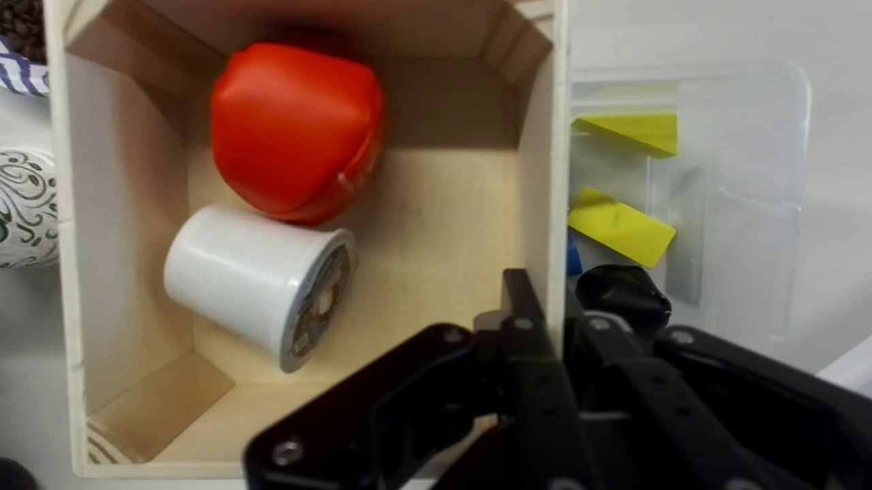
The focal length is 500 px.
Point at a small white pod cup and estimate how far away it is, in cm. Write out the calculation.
Location: (238, 269)
Endpoints: (185, 222), (335, 312)
Apparent span = √((335 − 185)² + (312 − 222)²) = 175 px
Actual span ≈ 5.7 cm
Depth = focal length × actual span / apparent span = 500 × 5.7 / 175 = 16.3 cm
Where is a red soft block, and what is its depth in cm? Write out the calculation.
Location: (292, 130)
Endpoints: (225, 178), (340, 58)
Apparent span = √((340 − 225)² + (178 − 58)²) = 166 px
Actual span ≈ 5.1 cm
Depth = focal length × actual span / apparent span = 500 × 5.1 / 166 = 15.4 cm
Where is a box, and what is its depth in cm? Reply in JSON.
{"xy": [443, 211], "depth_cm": 19.2}
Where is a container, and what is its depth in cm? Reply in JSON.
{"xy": [793, 177], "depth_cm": 33.6}
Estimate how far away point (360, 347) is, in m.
0.199
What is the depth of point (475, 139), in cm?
18.9
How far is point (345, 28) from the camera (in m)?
0.160
